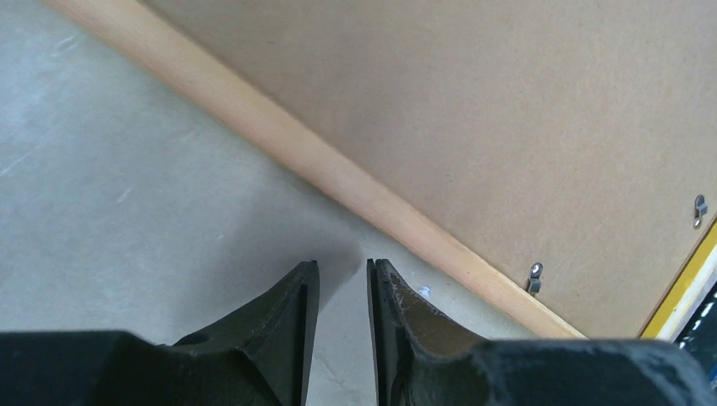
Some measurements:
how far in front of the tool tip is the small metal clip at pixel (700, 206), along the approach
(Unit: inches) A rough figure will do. It's 3 inches.
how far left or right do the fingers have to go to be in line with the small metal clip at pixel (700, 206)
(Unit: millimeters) Around 232 millimeters to the right.
